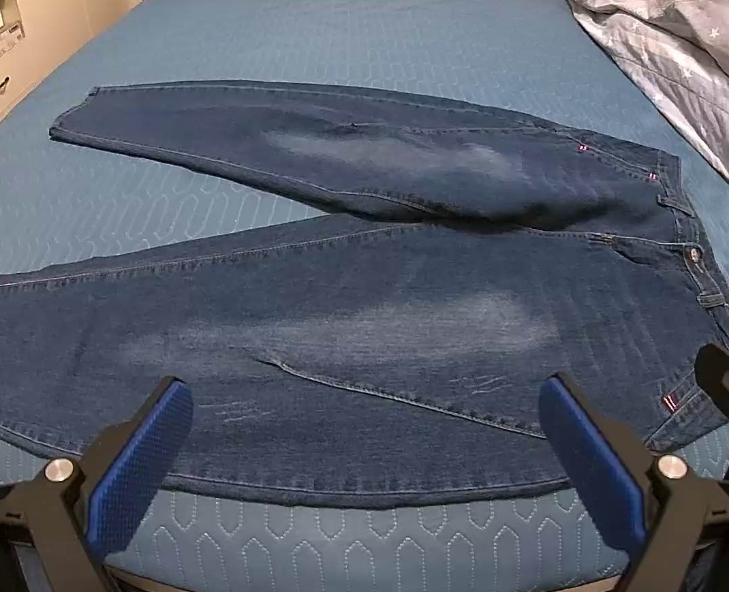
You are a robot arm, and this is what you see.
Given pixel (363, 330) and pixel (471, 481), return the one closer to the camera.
pixel (471, 481)
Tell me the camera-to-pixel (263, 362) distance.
12.2 in
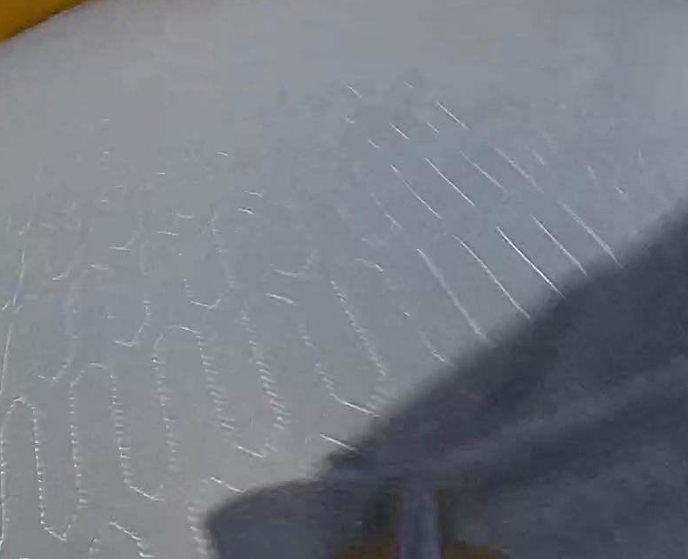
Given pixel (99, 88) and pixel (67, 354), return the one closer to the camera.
pixel (67, 354)
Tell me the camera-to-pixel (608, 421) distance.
5.5 in
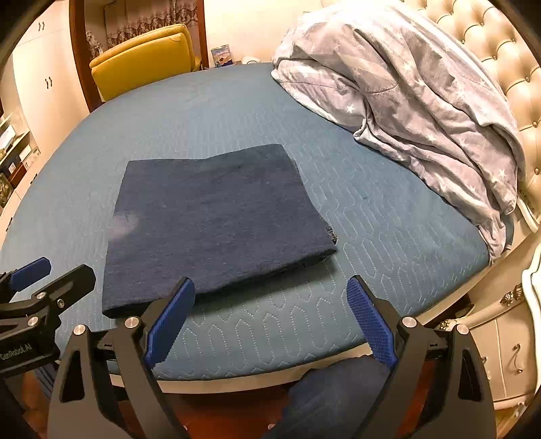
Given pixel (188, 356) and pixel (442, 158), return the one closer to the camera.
pixel (188, 356)
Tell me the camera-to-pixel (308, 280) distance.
10.3 in
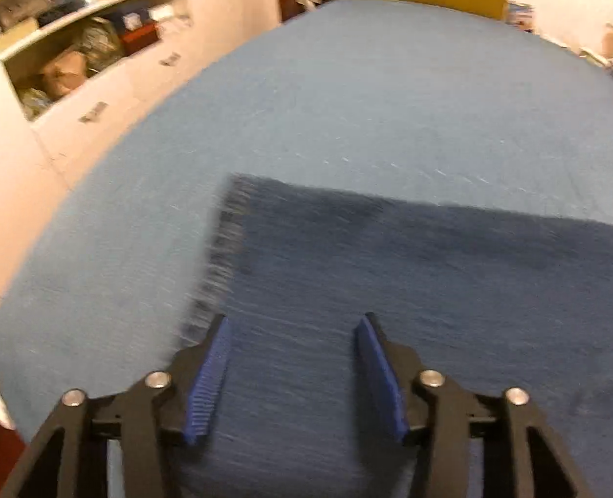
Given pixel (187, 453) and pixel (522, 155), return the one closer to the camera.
pixel (187, 453)
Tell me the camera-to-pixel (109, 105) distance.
35.2 in
